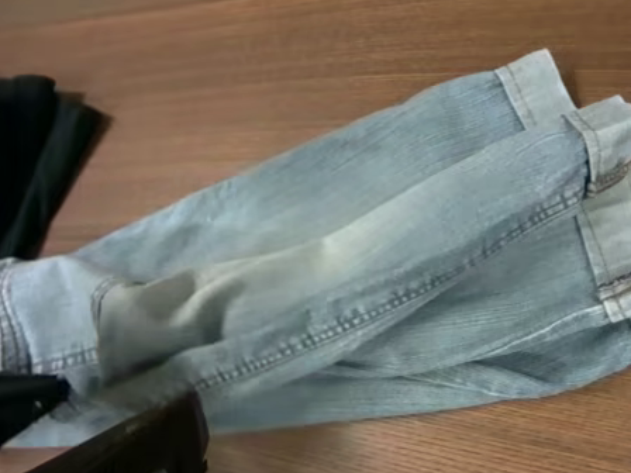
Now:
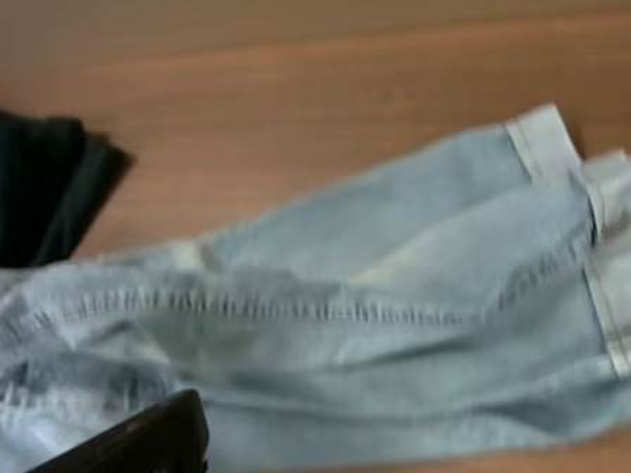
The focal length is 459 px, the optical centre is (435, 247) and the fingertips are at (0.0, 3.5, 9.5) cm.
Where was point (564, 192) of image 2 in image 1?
[558, 139]
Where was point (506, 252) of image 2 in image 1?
[495, 203]
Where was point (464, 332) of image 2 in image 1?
[450, 285]
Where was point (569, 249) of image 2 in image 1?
[561, 198]
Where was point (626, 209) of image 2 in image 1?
[622, 155]
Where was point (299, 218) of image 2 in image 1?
[283, 174]
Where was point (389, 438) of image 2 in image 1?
[381, 394]
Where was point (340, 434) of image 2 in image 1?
[333, 391]
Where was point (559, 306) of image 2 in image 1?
[550, 254]
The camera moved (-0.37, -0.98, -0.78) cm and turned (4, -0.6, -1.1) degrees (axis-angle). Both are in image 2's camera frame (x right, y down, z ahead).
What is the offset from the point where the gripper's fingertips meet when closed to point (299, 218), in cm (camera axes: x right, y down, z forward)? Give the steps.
In image 1: (283, 174)
Lens distortion: small, but the shift is too small to rely on once the turn is undone
Estimated depth: about 33.6 cm
Right of the camera = (x - centre x) * depth / focal length = (299 - 435) * 33.6 / 459 = -10.0 cm
Down from the camera = (y - centre y) * depth / focal length = (218 - 247) * 33.6 / 459 = -2.1 cm
Offset = (right, down, depth) - fingertips = (-10.0, -2.1, 33.6) - (0.0, 3.5, 9.5) = (-10.0, -5.6, 24.1) cm
Between the fingers? no
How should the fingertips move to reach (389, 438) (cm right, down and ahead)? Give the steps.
In image 1: (381, 394)
Lens distortion: small
Without the rotation = (381, 394) rotated by (-4, 0.6, 1.1) degrees = (381, 429)
Disparity in y = 429 - 438 = -9 px, too small to triangulate
Estimated depth: about 26.6 cm
Right of the camera = (x - centre x) * depth / focal length = (389 - 435) * 26.6 / 459 = -2.7 cm
Down from the camera = (y - centre y) * depth / focal length = (438 - 247) * 26.6 / 459 = 11.1 cm
Offset = (right, down, depth) - fingertips = (-2.7, 11.1, 26.6) - (0.0, 3.5, 9.5) = (-2.7, 7.6, 17.1) cm
Between the fingers? no
